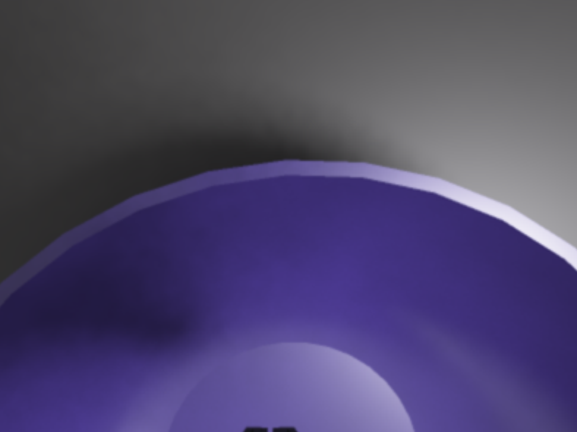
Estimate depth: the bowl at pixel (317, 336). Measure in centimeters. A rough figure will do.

~17 centimetres.

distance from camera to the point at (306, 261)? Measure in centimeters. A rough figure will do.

~16 centimetres.

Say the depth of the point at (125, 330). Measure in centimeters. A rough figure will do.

~16 centimetres.

